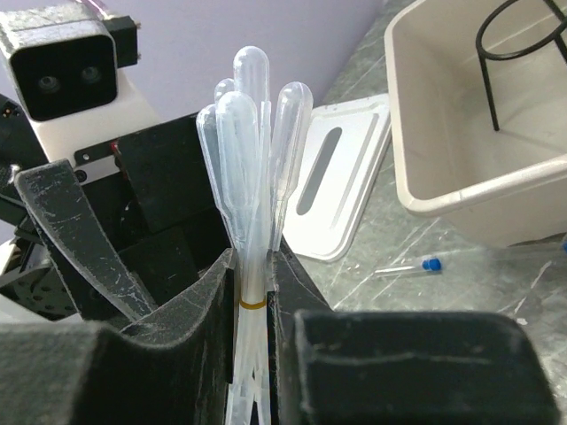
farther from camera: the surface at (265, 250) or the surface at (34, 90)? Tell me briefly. The surface at (34, 90), I'd say.
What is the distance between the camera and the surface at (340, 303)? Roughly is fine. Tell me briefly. The surface at (340, 303) sits about 516 mm away.
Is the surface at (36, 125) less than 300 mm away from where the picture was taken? yes
